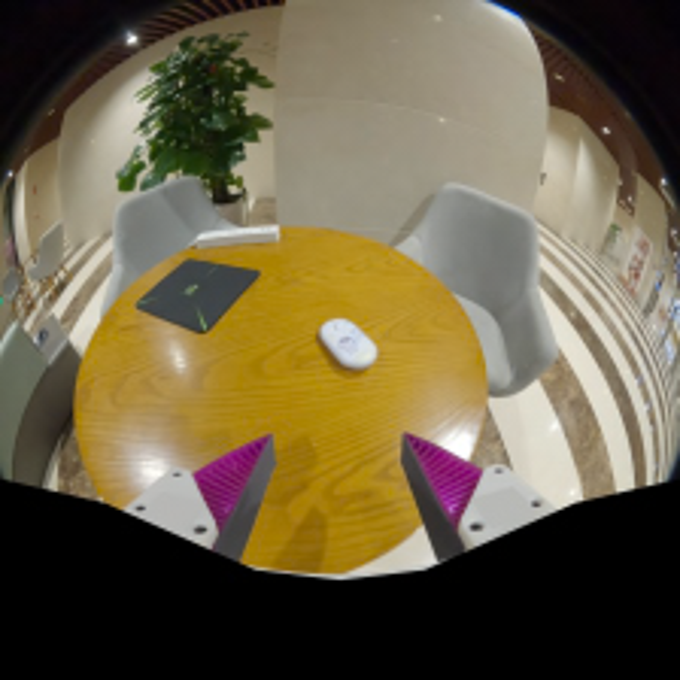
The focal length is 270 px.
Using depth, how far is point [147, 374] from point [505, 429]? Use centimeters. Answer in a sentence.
My estimate is 158.9 centimetres.
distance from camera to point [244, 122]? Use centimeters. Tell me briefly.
104.2 centimetres from the camera.
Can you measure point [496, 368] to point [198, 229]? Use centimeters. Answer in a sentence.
It's about 141.1 centimetres.
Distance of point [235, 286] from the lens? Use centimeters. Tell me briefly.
Around 50.7 centimetres.
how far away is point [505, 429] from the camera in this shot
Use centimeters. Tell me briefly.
Estimated at 122.2 centimetres.
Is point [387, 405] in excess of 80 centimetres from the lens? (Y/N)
N
